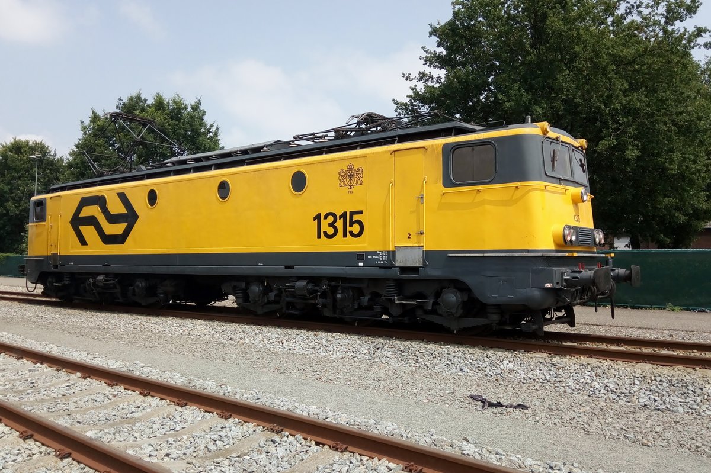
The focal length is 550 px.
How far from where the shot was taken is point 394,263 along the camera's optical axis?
9.42 metres

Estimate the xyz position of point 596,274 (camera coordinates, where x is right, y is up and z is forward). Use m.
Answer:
(3.57, -0.57, 8.19)

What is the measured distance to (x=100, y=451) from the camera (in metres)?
4.41

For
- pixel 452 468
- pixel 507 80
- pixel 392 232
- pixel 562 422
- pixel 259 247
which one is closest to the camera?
pixel 452 468

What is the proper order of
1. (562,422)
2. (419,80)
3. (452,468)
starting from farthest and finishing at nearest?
(419,80) → (562,422) → (452,468)

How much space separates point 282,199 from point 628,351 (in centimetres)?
675

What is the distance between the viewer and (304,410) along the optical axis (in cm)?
573

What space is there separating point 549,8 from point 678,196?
873 cm

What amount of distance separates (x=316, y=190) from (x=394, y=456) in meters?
6.84

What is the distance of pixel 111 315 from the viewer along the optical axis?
13.9 metres

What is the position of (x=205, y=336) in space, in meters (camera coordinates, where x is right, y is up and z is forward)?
(-2.80, -1.87, 10.31)

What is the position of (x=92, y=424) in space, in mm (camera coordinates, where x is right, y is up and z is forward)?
(-2619, -1872, 5500)

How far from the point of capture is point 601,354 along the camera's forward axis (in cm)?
791

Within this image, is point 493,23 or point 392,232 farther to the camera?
point 493,23

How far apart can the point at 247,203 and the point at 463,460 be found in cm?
873

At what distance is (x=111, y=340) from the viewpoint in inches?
408

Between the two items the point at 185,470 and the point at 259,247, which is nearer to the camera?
the point at 185,470

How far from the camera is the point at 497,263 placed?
8.33 meters

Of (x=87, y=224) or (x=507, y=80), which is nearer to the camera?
(x=87, y=224)

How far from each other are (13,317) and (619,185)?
19833 millimetres

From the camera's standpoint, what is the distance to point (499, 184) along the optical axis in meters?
8.43

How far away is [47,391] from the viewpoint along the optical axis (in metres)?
6.73

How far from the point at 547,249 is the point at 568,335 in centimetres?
233
